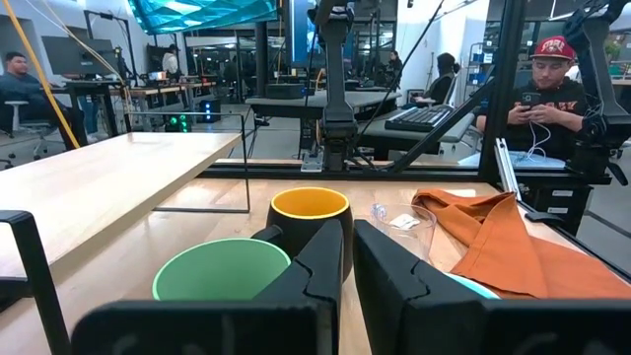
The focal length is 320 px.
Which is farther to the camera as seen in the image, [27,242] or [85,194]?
[85,194]

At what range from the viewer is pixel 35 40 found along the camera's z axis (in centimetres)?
361.1

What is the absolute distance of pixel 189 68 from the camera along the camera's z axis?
4.639 m

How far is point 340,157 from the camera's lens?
2.517ft

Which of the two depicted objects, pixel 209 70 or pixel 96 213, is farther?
pixel 209 70

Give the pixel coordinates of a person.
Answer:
[557,80]

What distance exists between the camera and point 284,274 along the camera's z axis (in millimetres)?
69

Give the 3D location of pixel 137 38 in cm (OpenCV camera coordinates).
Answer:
(-242.1, -190.2, 423.6)

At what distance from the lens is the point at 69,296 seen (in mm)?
364

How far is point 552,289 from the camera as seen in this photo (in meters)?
0.369

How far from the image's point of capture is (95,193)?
0.272m

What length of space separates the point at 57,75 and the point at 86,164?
13.660 ft

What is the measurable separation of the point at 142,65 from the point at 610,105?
495.8 centimetres

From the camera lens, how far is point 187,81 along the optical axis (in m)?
4.448

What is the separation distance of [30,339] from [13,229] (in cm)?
24.2

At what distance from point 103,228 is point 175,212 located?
39.4cm

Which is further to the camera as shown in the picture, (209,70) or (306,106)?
(209,70)

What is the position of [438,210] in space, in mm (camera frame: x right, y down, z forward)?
(209, 52, 554)
